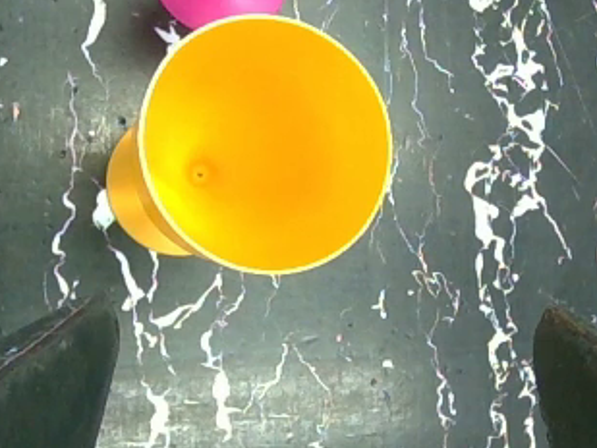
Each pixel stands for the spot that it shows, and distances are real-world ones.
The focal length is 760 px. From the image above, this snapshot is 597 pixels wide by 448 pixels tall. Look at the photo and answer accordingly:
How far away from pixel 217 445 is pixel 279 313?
0.076 m

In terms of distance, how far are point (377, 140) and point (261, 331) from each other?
0.588 feet

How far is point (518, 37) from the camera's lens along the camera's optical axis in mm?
464

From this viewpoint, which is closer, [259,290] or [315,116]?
[315,116]

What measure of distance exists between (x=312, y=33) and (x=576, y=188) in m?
0.288

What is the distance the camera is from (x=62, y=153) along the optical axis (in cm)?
37.8

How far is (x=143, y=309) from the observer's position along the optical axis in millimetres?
389

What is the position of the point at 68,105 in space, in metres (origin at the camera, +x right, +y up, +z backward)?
(-0.114, 0.059, -0.380)

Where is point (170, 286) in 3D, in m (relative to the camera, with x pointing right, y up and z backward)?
(-0.065, -0.032, -0.394)

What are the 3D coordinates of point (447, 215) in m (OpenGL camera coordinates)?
(0.088, 0.005, -0.445)

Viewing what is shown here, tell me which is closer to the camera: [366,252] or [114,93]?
[114,93]

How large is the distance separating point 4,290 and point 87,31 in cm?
13.4

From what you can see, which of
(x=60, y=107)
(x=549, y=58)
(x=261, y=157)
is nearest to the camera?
(x=261, y=157)

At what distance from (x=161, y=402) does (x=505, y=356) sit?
207 mm

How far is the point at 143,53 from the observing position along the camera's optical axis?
39.2 centimetres

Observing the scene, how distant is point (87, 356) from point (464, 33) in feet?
1.223

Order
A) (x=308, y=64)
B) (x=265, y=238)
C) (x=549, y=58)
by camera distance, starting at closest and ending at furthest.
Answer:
(x=308, y=64)
(x=265, y=238)
(x=549, y=58)

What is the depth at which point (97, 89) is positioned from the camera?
0.384m

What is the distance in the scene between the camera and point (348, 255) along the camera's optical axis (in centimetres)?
42.6

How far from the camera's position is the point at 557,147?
472 mm

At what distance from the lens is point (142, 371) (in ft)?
1.275

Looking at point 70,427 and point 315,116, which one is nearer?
point 70,427

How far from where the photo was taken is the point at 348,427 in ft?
1.391
